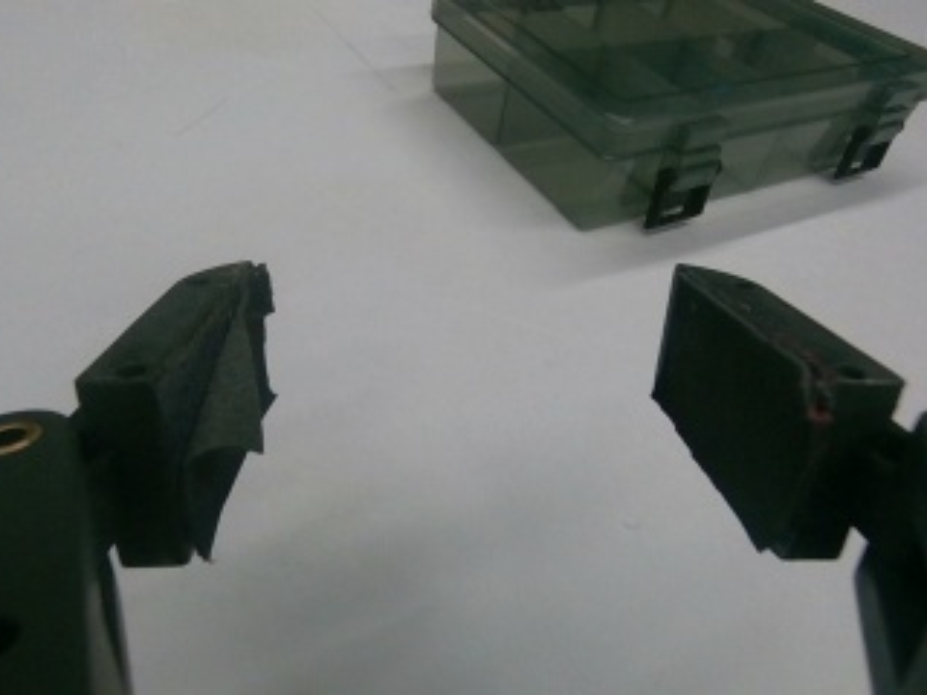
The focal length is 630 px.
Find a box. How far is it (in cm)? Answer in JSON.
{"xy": [688, 99], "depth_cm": 22.2}
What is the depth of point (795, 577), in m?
0.151
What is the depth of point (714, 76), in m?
0.267
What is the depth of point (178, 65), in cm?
29.7
